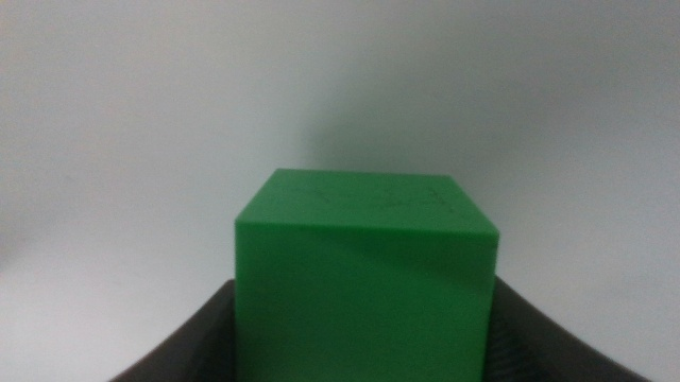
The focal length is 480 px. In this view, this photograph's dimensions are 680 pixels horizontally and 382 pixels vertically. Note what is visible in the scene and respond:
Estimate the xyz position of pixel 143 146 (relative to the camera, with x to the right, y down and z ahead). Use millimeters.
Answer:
(-62, -14, 152)

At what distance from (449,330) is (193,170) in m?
0.096

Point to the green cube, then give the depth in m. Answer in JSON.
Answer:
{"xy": [363, 278], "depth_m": 0.097}

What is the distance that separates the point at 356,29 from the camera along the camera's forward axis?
0.141 meters

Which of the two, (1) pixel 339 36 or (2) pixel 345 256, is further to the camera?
(1) pixel 339 36

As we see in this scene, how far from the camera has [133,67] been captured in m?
0.145

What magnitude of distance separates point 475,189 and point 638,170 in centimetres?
5.2

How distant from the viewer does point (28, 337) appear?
0.571 feet

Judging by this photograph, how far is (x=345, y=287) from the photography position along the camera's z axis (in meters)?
0.098

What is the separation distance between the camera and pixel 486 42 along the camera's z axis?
0.142 metres

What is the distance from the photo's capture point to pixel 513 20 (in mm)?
141

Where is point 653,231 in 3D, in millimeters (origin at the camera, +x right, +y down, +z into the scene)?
(105, 14, 161)

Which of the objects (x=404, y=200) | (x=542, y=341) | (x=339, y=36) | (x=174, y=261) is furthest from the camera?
(x=174, y=261)

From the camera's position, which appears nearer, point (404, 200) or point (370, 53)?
point (404, 200)

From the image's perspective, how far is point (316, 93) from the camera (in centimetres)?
14.7

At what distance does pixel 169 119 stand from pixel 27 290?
8.2 cm

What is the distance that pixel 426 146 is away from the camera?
0.502 feet

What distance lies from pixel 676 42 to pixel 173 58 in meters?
0.150
